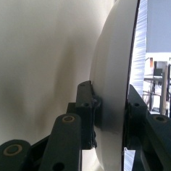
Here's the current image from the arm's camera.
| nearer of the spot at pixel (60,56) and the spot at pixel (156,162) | spot at pixel (156,162) |
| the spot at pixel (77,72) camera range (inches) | 7.0 |
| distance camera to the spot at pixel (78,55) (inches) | 6.9 |
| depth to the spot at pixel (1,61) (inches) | 3.9 |
